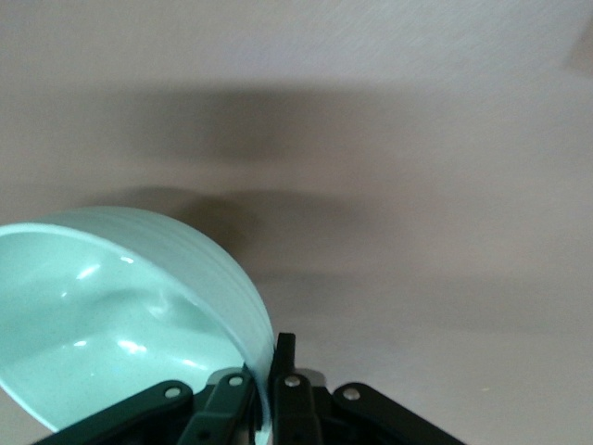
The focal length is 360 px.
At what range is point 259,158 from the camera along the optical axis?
6.87 inches

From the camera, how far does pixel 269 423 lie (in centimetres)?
12.7

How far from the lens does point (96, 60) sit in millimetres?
161

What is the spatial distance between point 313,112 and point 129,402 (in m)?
0.132

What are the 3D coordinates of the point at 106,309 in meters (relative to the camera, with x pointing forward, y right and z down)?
(0.183, -0.099, 0.044)

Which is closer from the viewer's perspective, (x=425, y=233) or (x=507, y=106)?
(x=507, y=106)

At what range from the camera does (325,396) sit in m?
0.117

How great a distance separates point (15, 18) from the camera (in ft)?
0.514

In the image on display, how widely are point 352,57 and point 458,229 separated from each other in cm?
9.9

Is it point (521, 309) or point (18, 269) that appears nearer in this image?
point (18, 269)

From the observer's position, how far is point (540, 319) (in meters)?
0.200

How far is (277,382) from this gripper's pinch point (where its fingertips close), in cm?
4.7

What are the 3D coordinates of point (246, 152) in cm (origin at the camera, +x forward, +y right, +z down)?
(17.4, -2.5, -3.5)

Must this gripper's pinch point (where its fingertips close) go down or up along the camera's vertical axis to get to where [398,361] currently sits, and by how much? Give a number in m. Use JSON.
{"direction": "down", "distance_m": 0.026}

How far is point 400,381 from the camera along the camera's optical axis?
0.753 ft

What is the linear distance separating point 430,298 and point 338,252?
5.9cm

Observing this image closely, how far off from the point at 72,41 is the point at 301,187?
0.122 metres

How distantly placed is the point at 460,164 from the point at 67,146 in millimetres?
194

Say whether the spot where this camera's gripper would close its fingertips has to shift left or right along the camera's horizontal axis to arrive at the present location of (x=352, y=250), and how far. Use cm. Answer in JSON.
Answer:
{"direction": "right", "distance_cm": 3.9}

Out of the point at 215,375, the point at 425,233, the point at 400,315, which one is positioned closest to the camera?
the point at 215,375

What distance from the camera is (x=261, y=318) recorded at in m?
0.138

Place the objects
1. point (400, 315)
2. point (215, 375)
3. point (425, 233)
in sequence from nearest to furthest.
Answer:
point (215, 375), point (425, 233), point (400, 315)

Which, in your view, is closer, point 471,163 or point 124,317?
point 471,163

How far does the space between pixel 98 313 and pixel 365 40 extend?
182 mm

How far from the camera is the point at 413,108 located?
159 millimetres

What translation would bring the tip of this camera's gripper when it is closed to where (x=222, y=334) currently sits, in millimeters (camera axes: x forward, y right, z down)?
(29, -30, 0)

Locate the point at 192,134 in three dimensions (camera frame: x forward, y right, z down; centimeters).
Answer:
(17.2, -5.1, -4.3)
